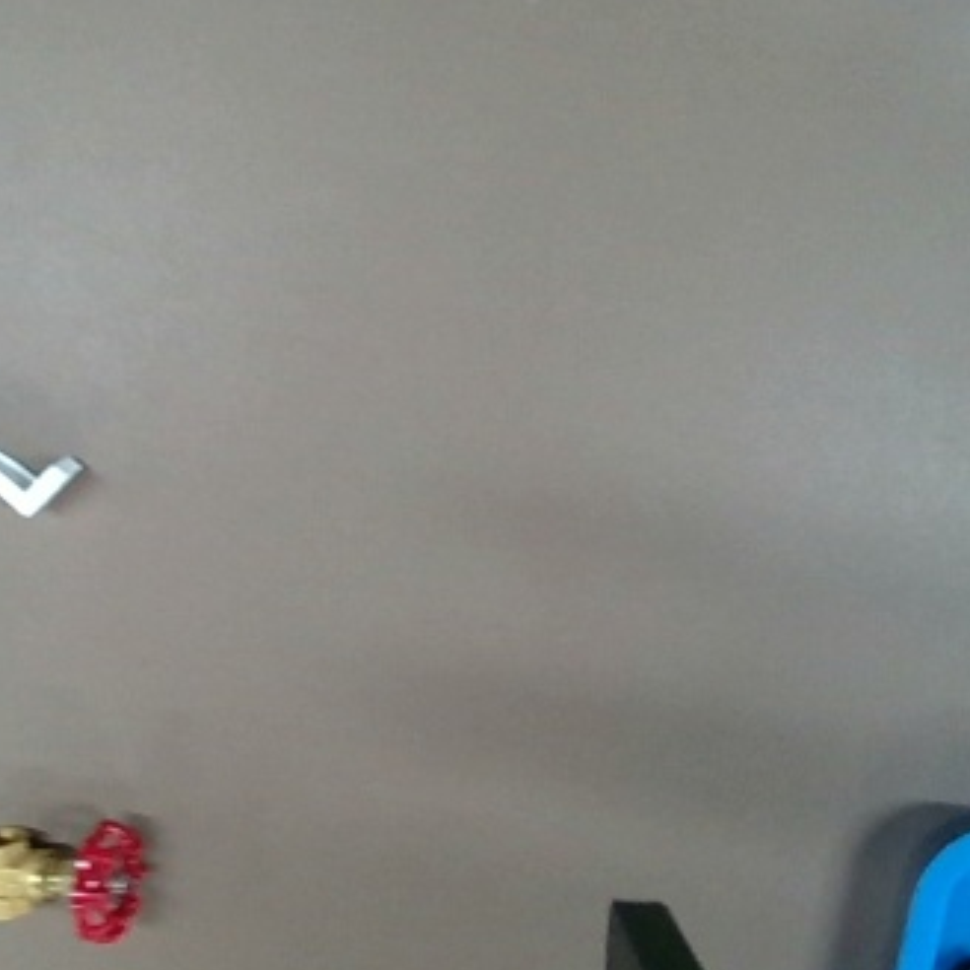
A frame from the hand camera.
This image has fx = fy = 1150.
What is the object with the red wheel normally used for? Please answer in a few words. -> Controlling the flow of fluid through a pipe.
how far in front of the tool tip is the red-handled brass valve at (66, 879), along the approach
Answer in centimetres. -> 32.6
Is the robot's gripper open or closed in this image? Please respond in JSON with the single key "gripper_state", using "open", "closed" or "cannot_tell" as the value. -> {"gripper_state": "cannot_tell"}
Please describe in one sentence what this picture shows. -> The picture shows a mostly empty grey-brown surface, with a brass valve bearing a red handwheel and a bent silver metallic object at the left edge, a dark object at the bottom edge, and part of a bright blue object in the lower right corner.
